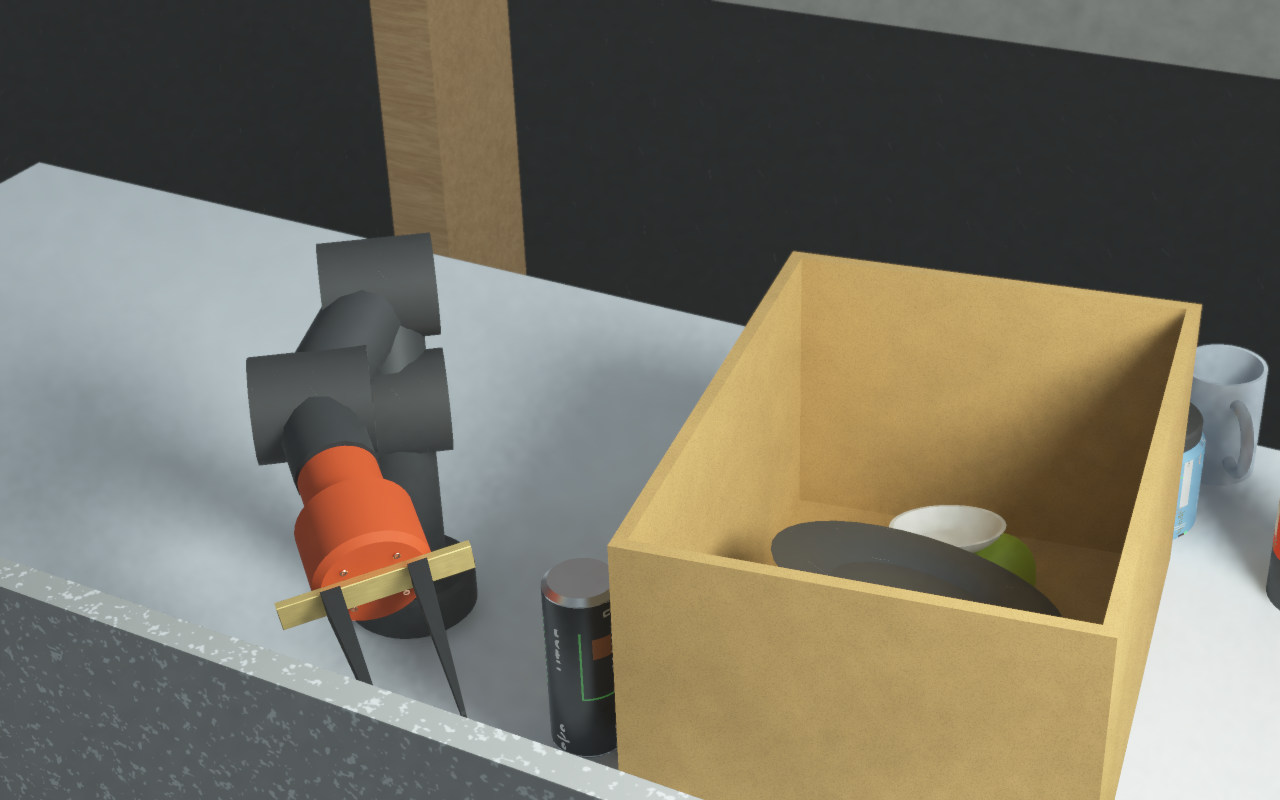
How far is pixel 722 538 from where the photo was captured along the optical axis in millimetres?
1429

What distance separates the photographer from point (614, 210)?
4047 mm

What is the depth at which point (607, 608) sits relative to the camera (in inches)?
52.08

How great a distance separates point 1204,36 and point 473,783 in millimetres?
3948

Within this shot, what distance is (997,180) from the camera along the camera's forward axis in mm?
4108

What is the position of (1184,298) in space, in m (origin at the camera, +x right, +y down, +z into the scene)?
(0.976, -0.182, 3.662)

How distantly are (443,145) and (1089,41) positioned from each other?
197.4 centimetres

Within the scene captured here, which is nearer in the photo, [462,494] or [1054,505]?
[1054,505]

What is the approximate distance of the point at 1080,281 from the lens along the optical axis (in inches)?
146.86

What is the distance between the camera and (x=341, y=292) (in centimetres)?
140.6

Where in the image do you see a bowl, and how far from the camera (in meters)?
[953,525], 1.498 meters

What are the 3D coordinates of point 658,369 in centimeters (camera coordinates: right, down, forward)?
(1.7, -2.7, 182.8)

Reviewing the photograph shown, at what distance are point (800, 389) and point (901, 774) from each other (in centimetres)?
42.8

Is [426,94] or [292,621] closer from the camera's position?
[292,621]

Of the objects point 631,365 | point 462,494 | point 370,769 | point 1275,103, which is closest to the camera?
point 370,769

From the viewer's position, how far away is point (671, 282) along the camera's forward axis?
12.398ft

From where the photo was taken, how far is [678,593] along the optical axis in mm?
1216

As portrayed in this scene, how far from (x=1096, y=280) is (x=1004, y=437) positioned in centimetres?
227.1
